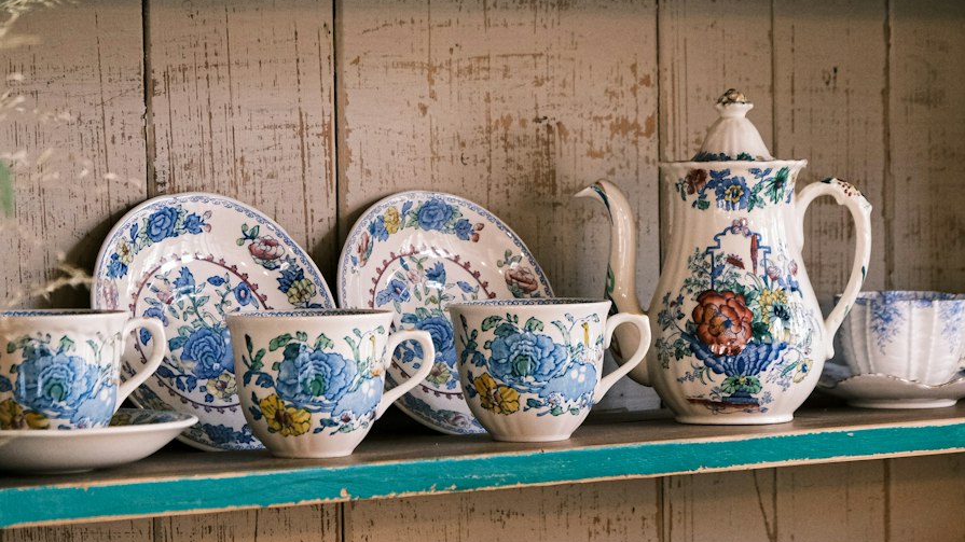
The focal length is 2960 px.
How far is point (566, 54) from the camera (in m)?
1.795
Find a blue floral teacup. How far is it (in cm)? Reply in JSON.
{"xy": [319, 376], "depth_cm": 156.2}
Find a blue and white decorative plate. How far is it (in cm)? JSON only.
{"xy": [200, 299], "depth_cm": 166.7}
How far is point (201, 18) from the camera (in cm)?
169.5
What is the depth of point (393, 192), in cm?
174.5
